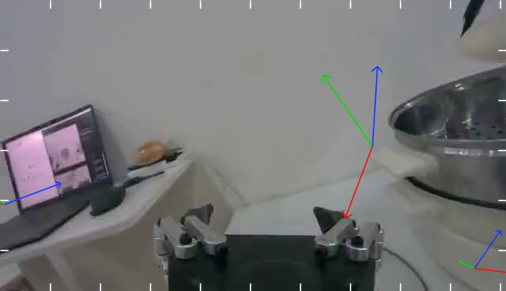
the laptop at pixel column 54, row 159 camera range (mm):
802
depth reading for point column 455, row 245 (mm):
320
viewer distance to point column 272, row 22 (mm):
649
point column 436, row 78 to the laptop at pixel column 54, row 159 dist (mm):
1094
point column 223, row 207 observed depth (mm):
804
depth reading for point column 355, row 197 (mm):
623
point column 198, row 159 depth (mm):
777
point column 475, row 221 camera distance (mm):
279
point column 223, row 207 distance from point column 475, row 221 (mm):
630
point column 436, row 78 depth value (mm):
631
